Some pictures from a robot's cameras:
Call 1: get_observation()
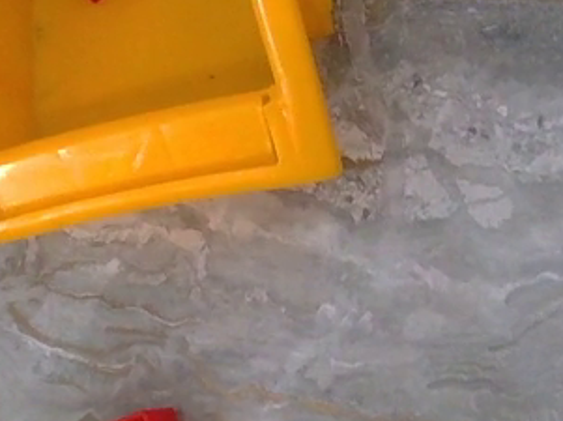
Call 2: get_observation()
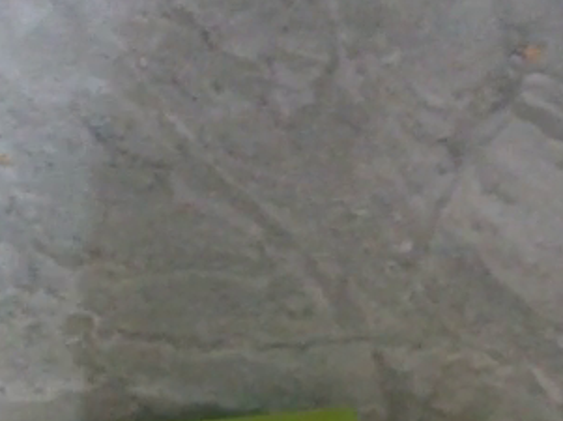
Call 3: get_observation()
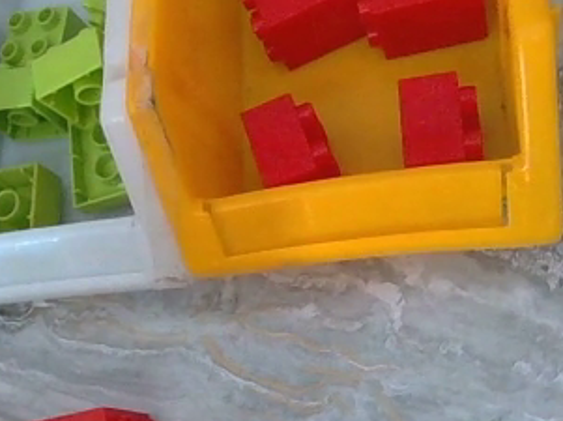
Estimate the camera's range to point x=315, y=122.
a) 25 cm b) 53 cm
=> a)
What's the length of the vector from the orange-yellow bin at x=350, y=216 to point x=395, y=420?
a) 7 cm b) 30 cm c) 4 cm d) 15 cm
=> a)
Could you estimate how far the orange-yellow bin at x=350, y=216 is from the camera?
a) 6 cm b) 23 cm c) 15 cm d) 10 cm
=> b)
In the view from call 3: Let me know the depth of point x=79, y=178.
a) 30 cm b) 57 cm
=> a)
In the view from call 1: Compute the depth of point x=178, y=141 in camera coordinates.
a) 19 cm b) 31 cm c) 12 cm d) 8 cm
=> a)
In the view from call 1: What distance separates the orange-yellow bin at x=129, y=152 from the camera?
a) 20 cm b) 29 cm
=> a)
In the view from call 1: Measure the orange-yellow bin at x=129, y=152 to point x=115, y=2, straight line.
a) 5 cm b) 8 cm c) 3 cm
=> b)
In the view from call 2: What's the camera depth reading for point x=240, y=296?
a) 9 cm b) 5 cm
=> a)
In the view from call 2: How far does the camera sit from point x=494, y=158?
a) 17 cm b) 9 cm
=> b)
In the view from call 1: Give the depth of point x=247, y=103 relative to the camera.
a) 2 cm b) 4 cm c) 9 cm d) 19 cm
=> d)
